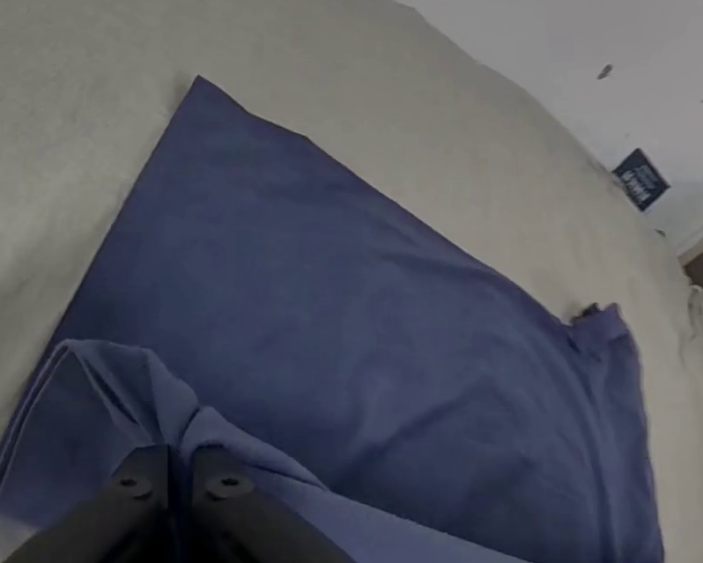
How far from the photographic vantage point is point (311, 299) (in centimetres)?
30.7

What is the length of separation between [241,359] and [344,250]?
0.401 ft

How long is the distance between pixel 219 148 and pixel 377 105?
249mm

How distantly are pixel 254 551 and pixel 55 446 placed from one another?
14.0 centimetres

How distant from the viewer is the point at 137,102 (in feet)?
0.962

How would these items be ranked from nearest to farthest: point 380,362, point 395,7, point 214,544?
1. point 214,544
2. point 380,362
3. point 395,7

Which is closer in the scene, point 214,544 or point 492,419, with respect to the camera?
point 214,544

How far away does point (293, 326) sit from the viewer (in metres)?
0.288

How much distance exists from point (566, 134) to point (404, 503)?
39.95 inches

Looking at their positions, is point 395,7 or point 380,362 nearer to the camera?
point 380,362

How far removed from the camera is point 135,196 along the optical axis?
0.840 ft

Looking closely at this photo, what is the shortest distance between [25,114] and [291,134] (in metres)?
0.200

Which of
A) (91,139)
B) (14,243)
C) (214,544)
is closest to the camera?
(214,544)

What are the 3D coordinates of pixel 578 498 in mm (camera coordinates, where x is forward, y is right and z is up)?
(408, 215, -190)

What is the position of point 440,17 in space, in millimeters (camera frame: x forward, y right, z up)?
(950, 215, 529)

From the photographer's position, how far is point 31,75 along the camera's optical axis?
0.245m

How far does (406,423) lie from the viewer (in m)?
0.310

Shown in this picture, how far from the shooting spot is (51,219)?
21.7 centimetres

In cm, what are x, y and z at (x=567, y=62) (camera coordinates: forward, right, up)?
(100.0, 50.8, 44.9)

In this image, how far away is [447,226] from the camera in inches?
18.32

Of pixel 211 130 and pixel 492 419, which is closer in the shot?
pixel 211 130

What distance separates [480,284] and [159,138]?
0.963ft

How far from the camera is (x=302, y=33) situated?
0.504m
